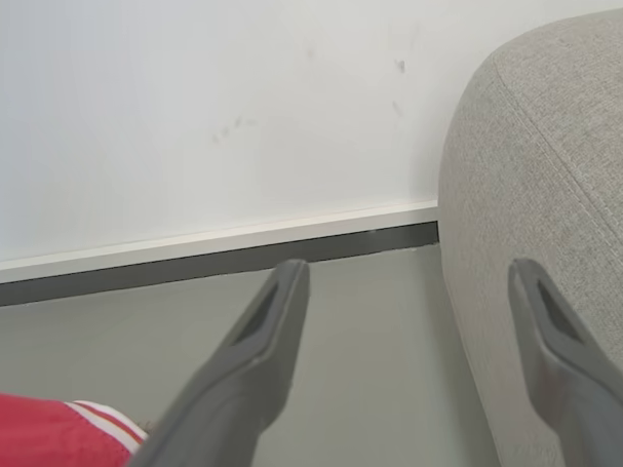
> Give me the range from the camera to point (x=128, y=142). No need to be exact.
About 653 millimetres.
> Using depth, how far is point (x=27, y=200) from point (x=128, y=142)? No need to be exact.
About 164 millimetres.
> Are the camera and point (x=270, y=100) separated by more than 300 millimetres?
Yes.
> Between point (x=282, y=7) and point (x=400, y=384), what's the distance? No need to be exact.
About 432 millimetres.
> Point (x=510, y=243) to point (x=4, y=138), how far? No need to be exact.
About 599 millimetres.
